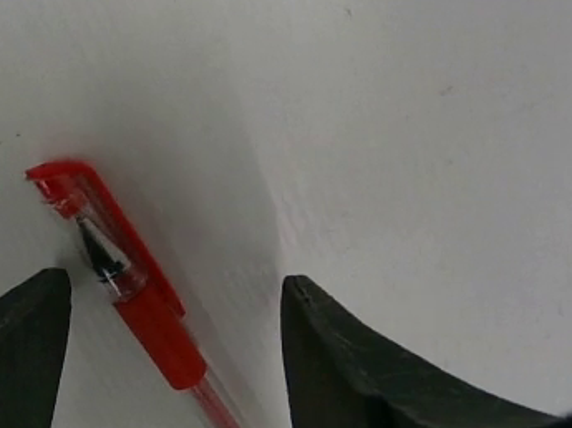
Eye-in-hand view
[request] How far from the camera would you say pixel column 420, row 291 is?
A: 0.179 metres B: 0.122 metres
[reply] A: 0.179 metres
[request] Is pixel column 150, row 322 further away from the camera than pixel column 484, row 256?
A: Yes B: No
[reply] B: No
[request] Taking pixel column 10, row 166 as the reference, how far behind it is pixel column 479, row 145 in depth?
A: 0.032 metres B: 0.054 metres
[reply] A: 0.032 metres
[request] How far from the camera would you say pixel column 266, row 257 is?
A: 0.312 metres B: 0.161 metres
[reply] B: 0.161 metres
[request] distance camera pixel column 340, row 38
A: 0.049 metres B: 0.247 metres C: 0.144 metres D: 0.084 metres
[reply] C: 0.144 metres
